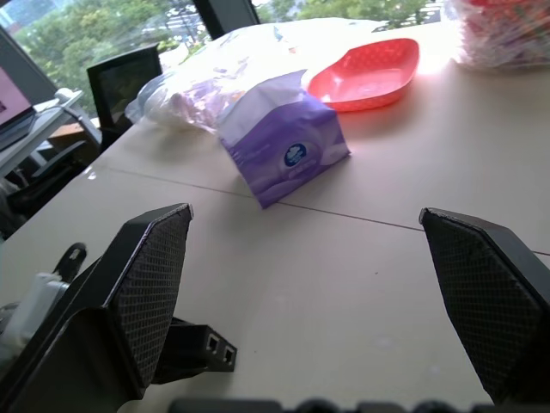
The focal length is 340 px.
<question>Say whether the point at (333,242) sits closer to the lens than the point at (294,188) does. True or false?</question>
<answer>True</answer>
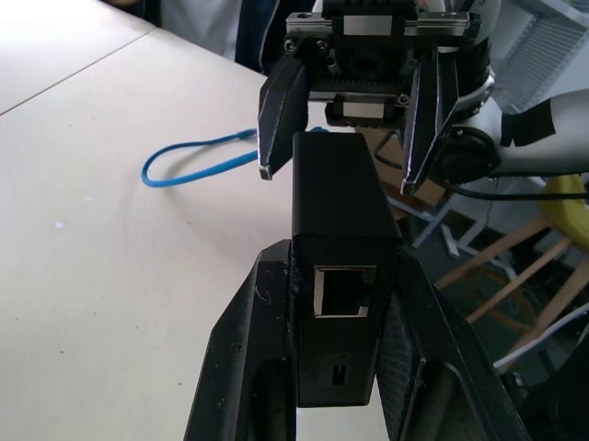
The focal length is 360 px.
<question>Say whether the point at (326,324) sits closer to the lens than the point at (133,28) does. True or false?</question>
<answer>True</answer>
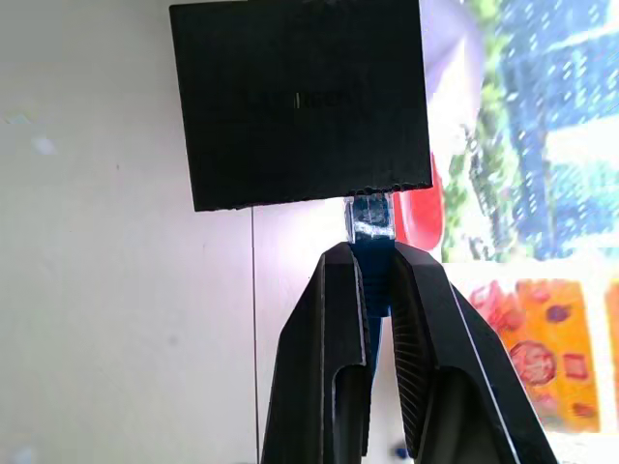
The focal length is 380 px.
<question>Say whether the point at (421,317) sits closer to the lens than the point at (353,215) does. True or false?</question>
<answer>True</answer>
